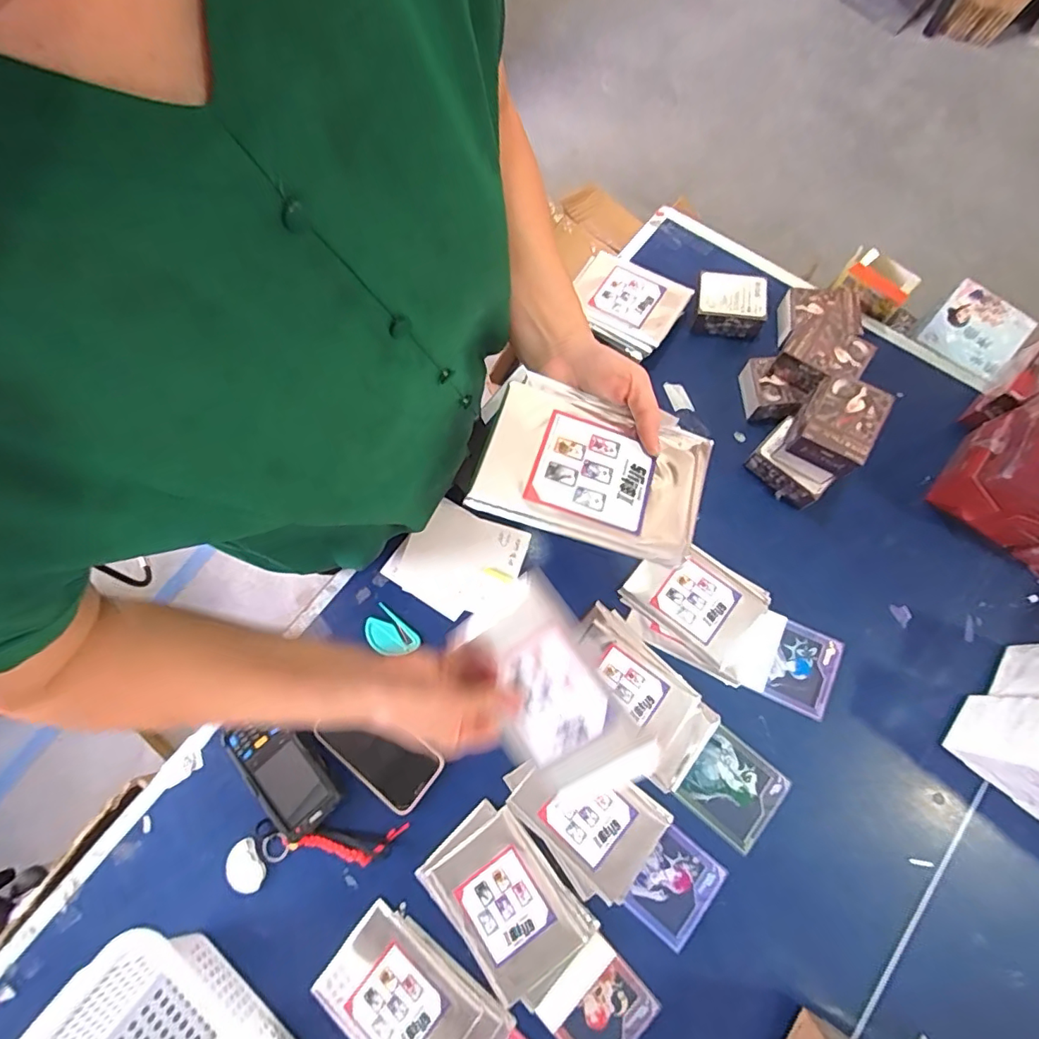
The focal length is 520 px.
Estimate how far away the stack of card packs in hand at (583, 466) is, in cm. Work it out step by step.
Edge pixels: (471, 443), (698, 516)
Actual span ≈ 17.1 cm
Apparent span = sqrt((698 - 471)^2 + (516 - 443)^2) = 238 px
Depth = focal length * actual span / apparent span = 520 * 17.1 / 238 = 37.4 cm
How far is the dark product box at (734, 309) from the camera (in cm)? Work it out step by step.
Edge pixels: (695, 305), (767, 305)
Actual span ≈ 10.3 cm
Apparent span = 767 - 695 = 72 px
Depth = focal length * actual span / apparent span = 520 * 10.3 / 72 = 74.4 cm
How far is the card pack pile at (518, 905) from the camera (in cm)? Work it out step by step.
Edge pixels: (452, 833), (560, 972)
Actual span ≈ 19.1 cm
Apparent span = sqrt((560 - 452)^2 + (972 - 833)^2) = 176 px
Depth = focal length * actual span / apparent span = 520 * 19.1 / 176 = 56.4 cm
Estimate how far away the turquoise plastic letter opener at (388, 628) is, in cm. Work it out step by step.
Edge pixels: (368, 616), (410, 652)
Actual span ≈ 6.9 cm
Apparent span = sqrt((410 - 368)^2 + (652 - 616)^2) = 55 px
Depth = focal length * actual span / apparent span = 520 * 6.9 / 55 = 65.2 cm
